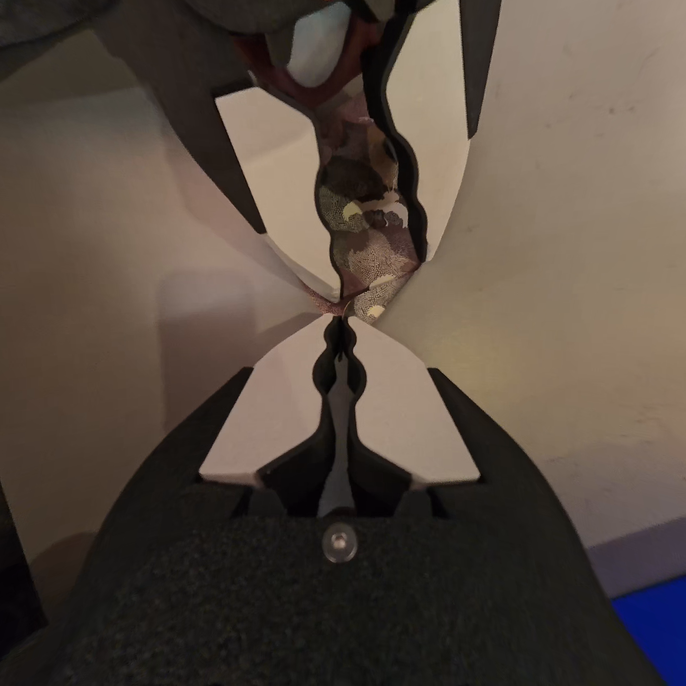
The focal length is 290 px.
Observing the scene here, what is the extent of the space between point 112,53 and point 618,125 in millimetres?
278

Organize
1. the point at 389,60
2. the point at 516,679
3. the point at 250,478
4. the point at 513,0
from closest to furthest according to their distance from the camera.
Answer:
the point at 516,679, the point at 250,478, the point at 389,60, the point at 513,0

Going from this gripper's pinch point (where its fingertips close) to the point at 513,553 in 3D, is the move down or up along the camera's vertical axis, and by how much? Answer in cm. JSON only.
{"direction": "down", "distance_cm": 4.8}

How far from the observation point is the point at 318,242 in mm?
118

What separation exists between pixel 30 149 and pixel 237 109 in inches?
6.40

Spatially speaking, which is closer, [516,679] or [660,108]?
[516,679]

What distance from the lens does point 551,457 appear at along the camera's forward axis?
0.160 metres

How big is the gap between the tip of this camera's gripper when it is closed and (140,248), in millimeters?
119

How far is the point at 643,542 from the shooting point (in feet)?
0.525

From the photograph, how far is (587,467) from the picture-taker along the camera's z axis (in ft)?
0.524

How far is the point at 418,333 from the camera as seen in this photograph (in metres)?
0.159

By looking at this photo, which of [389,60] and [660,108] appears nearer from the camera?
[389,60]

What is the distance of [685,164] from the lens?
0.516ft

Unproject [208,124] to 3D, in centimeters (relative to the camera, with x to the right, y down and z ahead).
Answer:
(-3.9, -6.3, 8.3)

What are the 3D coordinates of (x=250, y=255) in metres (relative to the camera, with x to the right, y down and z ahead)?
(-0.051, -0.048, 0.159)

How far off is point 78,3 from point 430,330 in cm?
25.5

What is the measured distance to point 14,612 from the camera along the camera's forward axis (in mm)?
190

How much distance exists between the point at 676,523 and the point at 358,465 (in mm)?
213

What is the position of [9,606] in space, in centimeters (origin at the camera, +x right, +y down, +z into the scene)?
(-22.1, 17.5, 19.1)

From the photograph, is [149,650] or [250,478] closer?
[149,650]

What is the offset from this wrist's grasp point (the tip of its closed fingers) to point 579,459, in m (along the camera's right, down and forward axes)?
(0.132, 0.075, 0.017)

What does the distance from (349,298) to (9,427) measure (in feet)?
0.657

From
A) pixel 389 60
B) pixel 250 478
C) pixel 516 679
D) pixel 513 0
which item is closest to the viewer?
pixel 516 679

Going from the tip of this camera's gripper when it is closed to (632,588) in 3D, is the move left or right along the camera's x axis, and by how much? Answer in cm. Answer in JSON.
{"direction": "right", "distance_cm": 16.2}

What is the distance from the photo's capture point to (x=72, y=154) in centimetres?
15.7

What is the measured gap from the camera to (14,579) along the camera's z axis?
0.592 ft

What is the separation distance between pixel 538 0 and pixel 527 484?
24.5cm
